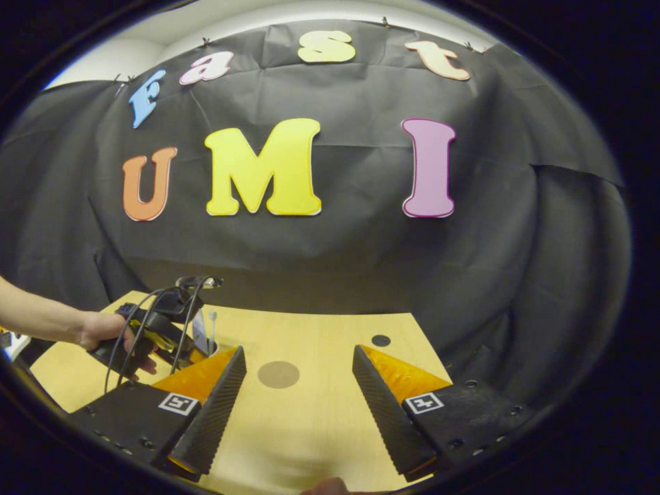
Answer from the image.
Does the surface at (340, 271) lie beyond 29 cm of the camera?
Yes.
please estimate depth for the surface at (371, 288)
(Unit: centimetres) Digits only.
62.9
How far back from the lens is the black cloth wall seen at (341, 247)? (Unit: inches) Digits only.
23.1
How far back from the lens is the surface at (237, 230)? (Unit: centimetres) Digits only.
59.1
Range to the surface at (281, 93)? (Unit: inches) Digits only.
19.8
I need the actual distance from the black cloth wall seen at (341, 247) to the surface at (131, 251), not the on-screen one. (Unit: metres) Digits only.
0.804
